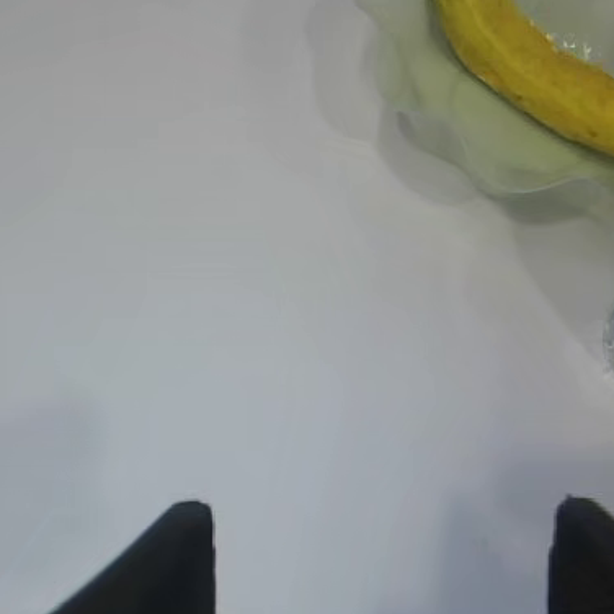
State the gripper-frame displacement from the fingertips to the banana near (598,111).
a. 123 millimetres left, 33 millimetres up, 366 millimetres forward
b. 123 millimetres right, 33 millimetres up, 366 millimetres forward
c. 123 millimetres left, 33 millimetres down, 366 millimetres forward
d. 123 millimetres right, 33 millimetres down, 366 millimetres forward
b
